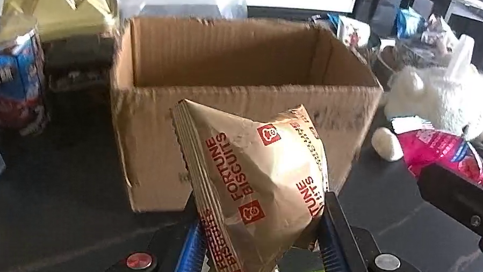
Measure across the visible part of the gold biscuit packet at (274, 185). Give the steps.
True size ≈ 4.5 cm
Endpoints: (197, 206), (327, 172)
Apparent size = √((327 - 197)² + (206 - 172)²) = 134 px
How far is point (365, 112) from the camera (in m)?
0.293
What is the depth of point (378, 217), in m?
0.362
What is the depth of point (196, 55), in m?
0.375
